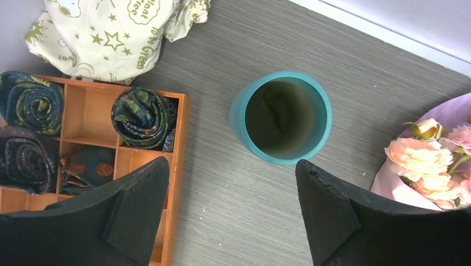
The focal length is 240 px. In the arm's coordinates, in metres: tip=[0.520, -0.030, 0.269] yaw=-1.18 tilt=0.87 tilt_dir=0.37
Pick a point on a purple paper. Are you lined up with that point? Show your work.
Purple paper: pixel (450, 113)
Where the gripper would land if lowered straight down: (230, 145)
Gap right in the picture ~ 0.351 m
Gap up in the picture ~ 0.049 m
Picture right, in the arm's axes = (cos(yaw), sin(yaw)) = (cos(-1.18), sin(-1.18)) = (0.381, -0.925)
Picture up, in the arm's axes = (-sin(yaw), cos(yaw)) = (0.925, 0.381)
Move = gap right * picture right + gap up * picture up = 0.351 * (0.381, -0.925) + 0.049 * (0.925, 0.381) = (0.179, -0.306) m
Goal = tip + move = (0.520, -0.030) + (0.179, -0.306) = (0.699, -0.336) m
Distance to move = sqrt(0.179**2 + (-0.306)**2) = 0.355 m
Lined up (within 0.02 m)? 0.355 >= 0.02, so no
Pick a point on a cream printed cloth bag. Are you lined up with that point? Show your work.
Cream printed cloth bag: pixel (95, 37)
Where the gripper would land if lowered straight down: (230, 145)
Gap right in the picture ~ -0.174 m
Gap up in the picture ~ 0.144 m
Picture right, in the arm's axes = (cos(yaw), sin(yaw)) = (cos(-1.18), sin(-1.18)) = (0.381, -0.925)
Picture up, in the arm's axes = (-sin(yaw), cos(yaw)) = (0.925, 0.381)
Move = gap right * picture right + gap up * picture up = -0.174 * (0.381, -0.925) + 0.144 * (0.925, 0.381) = (0.067, 0.216) m
Goal = tip + move = (0.520, -0.030) + (0.067, 0.216) = (0.587, 0.186) m
Distance to move = sqrt(0.067**2 + 0.216**2) = 0.226 m
Lined up (within 0.02 m)? 0.226 >= 0.02, so no
